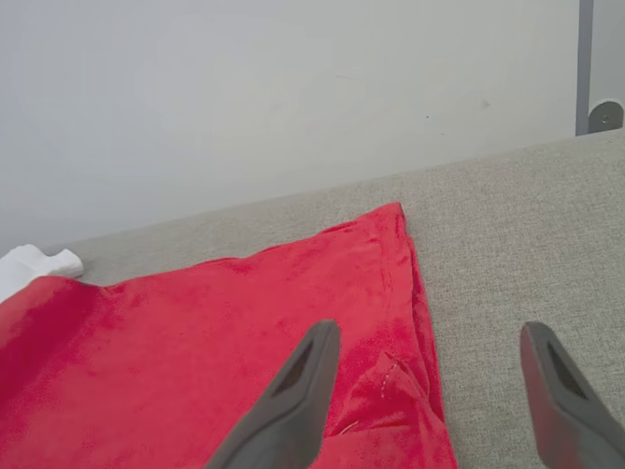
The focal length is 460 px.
Operator: Compute the norm of the vector from point column 177, row 51 to point column 355, row 218.
Options: 6.3 inches | 22.1 inches | 11.8 inches | 41.2 inches
Robot: 11.8 inches
Operator: Depth comparison between point column 607, row 293 and point column 69, row 130: which is farther?
Options: point column 69, row 130 | point column 607, row 293
Robot: point column 69, row 130
Operator: Which is the more distant of point column 473, row 390 and point column 177, row 51?
Options: point column 177, row 51 | point column 473, row 390
Robot: point column 177, row 51
Operator: Roughly how far is point column 352, row 304 from point column 69, row 130 in the actual scene?
Options: 18.2 inches | 42.3 inches | 27.7 inches
Robot: 18.2 inches
